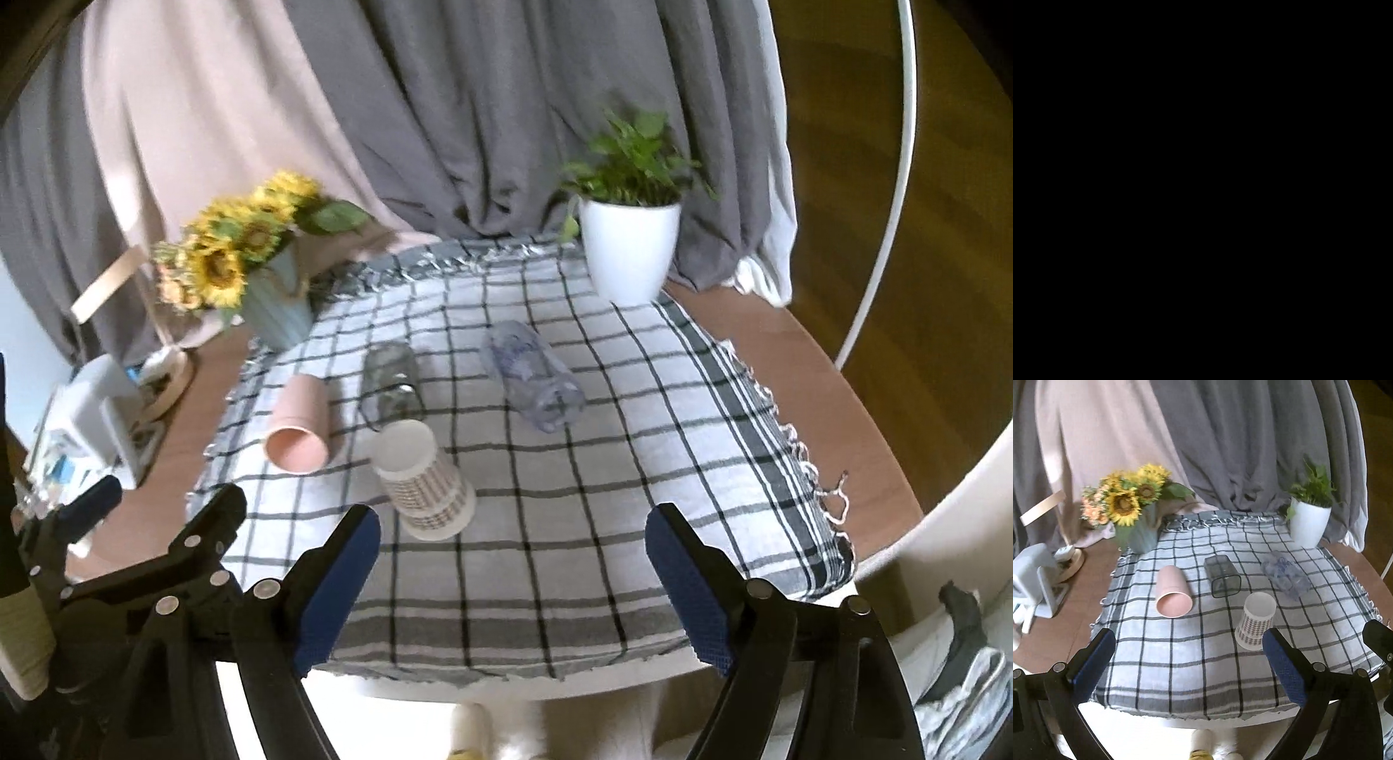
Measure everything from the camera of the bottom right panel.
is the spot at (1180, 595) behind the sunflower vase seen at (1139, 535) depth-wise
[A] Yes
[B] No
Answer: [B]
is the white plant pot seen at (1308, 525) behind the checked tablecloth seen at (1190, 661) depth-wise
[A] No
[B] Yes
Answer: [B]
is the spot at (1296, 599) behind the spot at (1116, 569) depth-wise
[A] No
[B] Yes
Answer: [A]
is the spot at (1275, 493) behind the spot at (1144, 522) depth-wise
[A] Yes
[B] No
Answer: [A]
